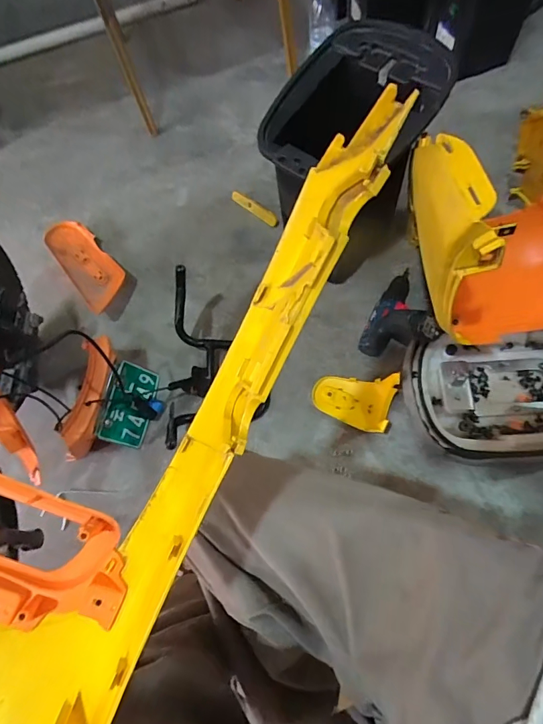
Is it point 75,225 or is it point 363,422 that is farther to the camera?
point 75,225

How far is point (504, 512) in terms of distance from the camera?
72.0 centimetres

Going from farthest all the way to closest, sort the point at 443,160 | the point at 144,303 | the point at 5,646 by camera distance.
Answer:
the point at 144,303, the point at 443,160, the point at 5,646

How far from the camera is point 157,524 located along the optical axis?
0.963 feet

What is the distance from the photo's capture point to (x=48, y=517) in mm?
808

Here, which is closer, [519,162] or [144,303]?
[519,162]

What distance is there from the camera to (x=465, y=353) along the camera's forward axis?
764mm

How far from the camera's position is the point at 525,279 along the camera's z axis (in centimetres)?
70.9

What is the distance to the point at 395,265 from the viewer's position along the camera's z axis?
94.1 centimetres

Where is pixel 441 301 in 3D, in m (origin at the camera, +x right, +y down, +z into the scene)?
(0.231, -0.082, 0.560)

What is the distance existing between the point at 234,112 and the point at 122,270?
2.081 feet

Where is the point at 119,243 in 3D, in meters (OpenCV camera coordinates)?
(-0.392, -0.307, 1.064)

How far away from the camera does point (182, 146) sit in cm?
119.8

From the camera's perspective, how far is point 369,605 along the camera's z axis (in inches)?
13.17

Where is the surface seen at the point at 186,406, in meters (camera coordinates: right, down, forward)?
(-0.181, 0.095, 0.874)

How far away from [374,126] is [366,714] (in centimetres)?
46.7

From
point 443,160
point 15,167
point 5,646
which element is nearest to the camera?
point 5,646

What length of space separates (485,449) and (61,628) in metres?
0.644

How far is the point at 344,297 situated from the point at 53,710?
81.9 cm

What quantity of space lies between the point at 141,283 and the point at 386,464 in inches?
28.33

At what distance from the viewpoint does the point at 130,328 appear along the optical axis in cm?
96.4

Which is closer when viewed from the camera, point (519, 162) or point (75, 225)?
point (519, 162)

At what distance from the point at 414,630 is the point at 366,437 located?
47.8 centimetres
